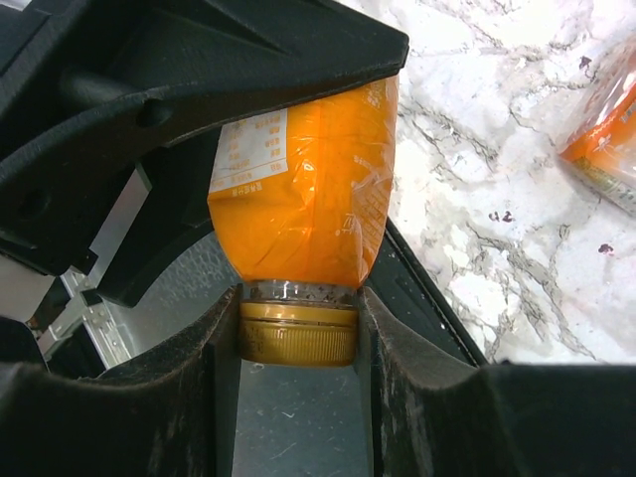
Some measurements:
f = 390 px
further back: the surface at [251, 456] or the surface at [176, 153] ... surface at [251, 456]
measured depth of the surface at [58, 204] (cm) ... 8.9
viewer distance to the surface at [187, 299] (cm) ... 57.8
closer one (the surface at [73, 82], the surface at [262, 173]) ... surface at [73, 82]
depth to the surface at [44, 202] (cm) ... 8.6
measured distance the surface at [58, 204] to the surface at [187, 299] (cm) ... 51.6
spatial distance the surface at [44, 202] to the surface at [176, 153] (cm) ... 8.3
